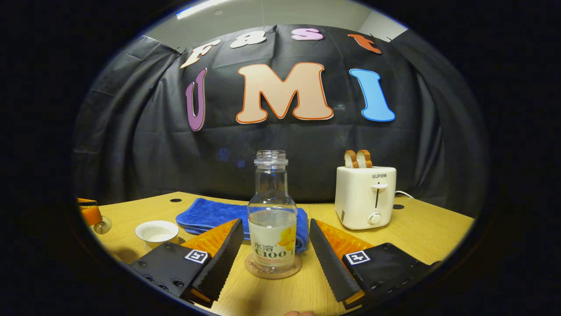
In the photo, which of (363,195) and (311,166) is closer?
(363,195)

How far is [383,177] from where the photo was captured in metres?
0.23

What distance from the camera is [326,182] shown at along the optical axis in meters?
0.48

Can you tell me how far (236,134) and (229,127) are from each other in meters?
0.05

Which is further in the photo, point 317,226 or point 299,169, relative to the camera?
point 299,169

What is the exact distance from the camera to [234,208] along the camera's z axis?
1.233 ft

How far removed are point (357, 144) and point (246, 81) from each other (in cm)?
53.0

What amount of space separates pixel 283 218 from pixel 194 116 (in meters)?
0.63

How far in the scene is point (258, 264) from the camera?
0.475 feet

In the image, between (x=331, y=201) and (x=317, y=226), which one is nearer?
(x=317, y=226)

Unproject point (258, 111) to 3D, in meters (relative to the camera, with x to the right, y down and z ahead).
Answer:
(-0.083, -0.241, 0.450)

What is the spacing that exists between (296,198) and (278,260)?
0.38 meters

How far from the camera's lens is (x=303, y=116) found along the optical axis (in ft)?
1.43

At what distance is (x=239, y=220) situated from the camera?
0.433ft

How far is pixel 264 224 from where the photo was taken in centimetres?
13.9

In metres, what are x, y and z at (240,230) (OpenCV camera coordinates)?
(-0.044, 0.076, 0.125)

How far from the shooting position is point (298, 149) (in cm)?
46.5

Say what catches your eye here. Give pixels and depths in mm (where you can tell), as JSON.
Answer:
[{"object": "folded blue cloth", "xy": [205, 215], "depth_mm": 304}, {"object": "white toaster", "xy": [366, 197], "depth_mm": 244}, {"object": "round coaster", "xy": [273, 275]}, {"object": "teacup", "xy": [156, 231]}, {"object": "clear water bottle", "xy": [271, 219]}]
